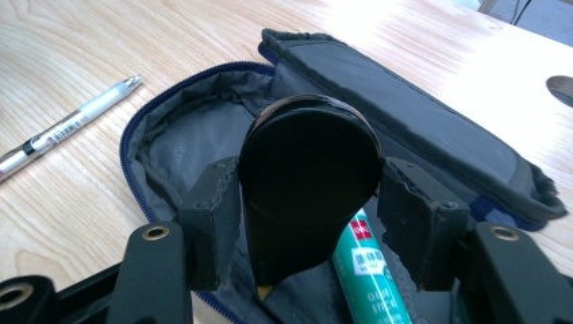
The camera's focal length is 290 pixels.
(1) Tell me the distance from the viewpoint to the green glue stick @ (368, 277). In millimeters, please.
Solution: 136
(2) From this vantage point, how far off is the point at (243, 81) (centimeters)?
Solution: 21.6
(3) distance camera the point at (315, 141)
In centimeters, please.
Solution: 8.8
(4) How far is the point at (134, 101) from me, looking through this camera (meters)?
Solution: 0.232
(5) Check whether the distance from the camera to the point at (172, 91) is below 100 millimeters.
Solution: no
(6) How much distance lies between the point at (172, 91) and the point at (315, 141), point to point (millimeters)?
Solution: 128
